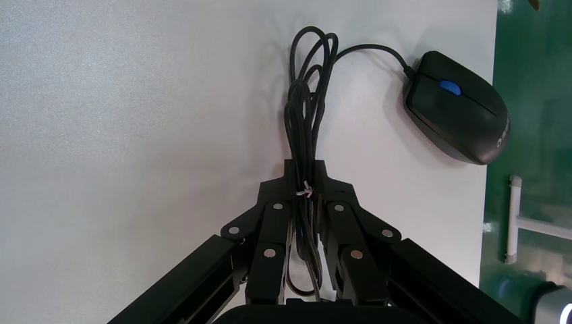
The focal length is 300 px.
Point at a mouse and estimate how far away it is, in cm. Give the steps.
Pixel: (459, 108)
Endpoints: (435, 143), (480, 76)
Apparent size = sqrt((480 - 435)**2 + (143 - 76)**2) = 81 px
Real size ~ 6.1 cm
Distance = focal length * real size / apparent size = 300 * 6.1 / 81 = 22.6 cm
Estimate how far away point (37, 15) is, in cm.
13.2
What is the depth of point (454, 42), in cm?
22.8
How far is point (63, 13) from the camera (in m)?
0.135
